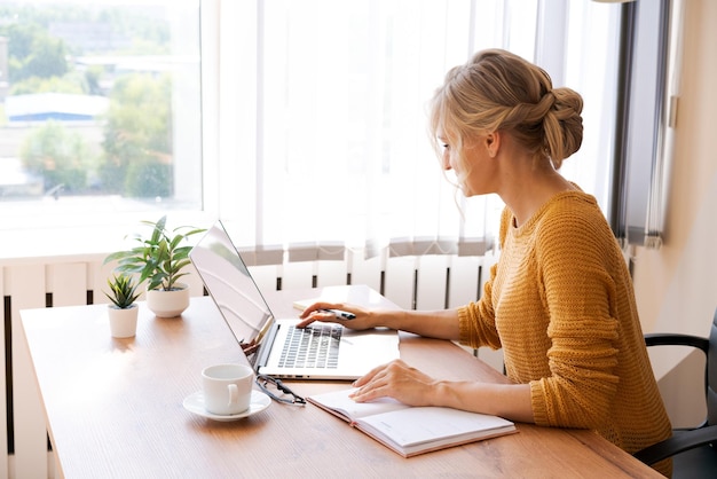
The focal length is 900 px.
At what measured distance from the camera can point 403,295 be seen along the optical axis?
295cm

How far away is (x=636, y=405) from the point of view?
1633 millimetres

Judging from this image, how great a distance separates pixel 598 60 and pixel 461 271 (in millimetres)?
861

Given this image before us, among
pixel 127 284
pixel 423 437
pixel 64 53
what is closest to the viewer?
pixel 423 437

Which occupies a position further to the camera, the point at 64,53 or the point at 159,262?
the point at 64,53

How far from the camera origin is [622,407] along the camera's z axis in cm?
163

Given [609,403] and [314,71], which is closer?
[609,403]

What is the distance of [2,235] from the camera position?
261 cm

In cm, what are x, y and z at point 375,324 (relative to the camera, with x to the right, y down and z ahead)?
(4, 19, 195)

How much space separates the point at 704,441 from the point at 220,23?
1.73 meters

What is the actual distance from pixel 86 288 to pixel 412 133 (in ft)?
3.57

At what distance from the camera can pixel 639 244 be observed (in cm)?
317

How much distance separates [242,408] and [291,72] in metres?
1.42

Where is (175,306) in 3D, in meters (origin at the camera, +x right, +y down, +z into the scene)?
(-0.41, 0.15, 2.03)

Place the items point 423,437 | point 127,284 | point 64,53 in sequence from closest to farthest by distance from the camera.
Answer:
point 423,437 < point 127,284 < point 64,53

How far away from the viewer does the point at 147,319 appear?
202 centimetres

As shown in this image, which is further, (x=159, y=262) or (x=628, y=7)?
(x=628, y=7)

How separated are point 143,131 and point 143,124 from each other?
0.02 meters

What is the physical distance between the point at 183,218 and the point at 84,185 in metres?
0.31

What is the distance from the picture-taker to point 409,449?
1.34 metres

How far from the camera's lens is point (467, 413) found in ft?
4.83

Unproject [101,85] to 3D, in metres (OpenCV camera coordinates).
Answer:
(-0.77, -0.46, 2.69)

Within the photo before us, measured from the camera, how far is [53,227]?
8.86 ft
